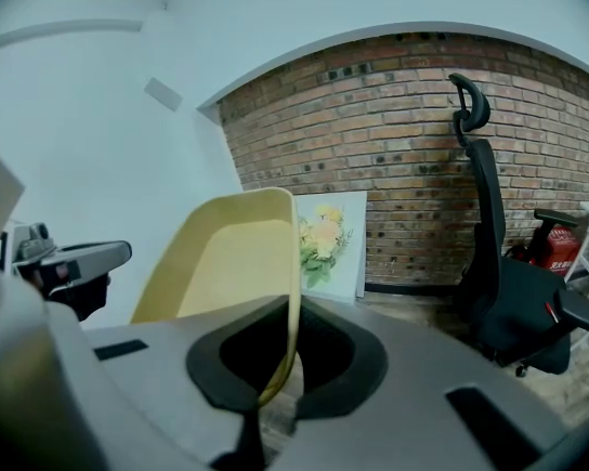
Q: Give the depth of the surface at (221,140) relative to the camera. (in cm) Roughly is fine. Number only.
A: 89
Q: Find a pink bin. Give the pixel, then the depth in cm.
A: can't see any pink bin
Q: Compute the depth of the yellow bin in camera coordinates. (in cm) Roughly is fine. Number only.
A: 17
